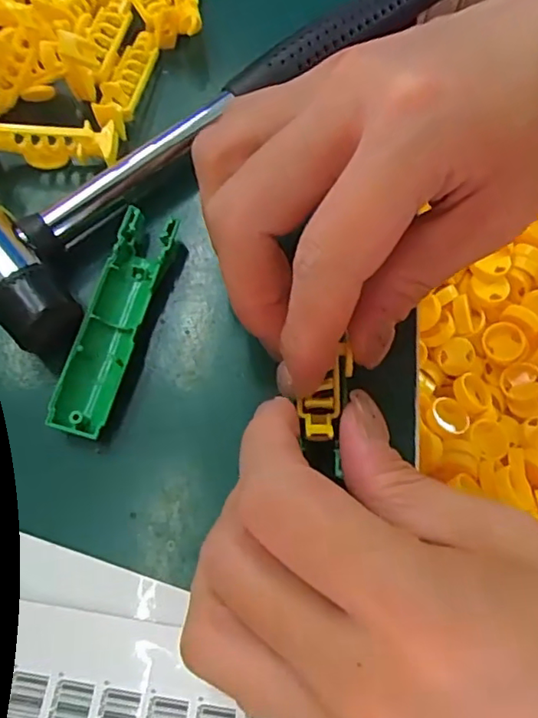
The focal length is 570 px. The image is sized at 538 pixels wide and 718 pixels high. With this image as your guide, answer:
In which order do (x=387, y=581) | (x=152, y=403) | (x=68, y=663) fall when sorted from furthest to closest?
(x=152, y=403), (x=68, y=663), (x=387, y=581)

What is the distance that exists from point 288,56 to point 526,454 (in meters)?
0.193

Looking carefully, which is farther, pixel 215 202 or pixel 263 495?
pixel 215 202

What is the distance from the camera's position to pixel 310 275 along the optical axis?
5.53 inches

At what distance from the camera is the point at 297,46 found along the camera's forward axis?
20.9 centimetres

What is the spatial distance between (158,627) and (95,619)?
18mm

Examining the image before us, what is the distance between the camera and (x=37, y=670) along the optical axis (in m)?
0.158

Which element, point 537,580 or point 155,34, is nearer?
point 537,580

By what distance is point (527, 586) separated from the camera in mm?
114

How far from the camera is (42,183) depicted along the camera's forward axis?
224 millimetres

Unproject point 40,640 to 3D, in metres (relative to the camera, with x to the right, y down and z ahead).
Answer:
(-0.064, 0.079, 0.160)

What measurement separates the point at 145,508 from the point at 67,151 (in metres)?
0.131

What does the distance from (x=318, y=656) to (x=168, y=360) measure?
0.342 feet

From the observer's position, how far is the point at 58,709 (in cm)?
15.4

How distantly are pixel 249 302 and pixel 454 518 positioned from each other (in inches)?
3.03

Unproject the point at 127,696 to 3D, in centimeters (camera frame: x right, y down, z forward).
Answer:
(-3.8, 9.2, 15.5)

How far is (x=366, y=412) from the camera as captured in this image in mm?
164

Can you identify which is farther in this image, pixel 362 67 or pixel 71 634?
pixel 71 634

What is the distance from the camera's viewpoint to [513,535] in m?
0.131

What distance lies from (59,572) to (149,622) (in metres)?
0.031

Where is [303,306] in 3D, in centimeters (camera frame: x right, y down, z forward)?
(0.9, -1.3, 14.4)

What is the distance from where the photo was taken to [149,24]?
0.223 meters

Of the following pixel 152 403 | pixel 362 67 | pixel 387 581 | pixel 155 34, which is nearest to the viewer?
pixel 387 581
